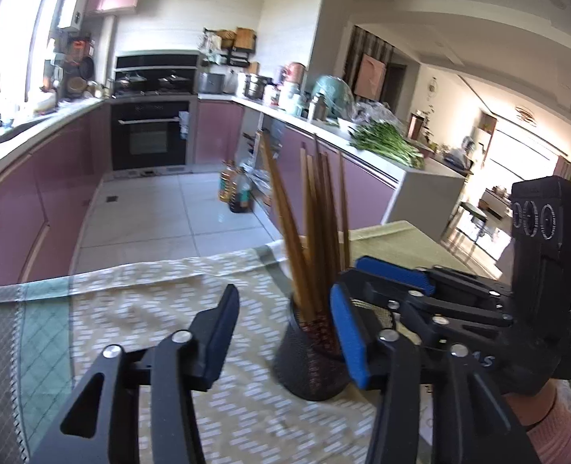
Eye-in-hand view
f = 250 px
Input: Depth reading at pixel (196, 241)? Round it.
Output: 5 ft
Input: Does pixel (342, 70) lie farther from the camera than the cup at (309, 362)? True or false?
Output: True
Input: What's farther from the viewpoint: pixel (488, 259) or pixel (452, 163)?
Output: Pixel (488, 259)
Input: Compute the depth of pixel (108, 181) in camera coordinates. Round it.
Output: 6 ft
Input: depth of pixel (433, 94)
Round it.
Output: 12 ft
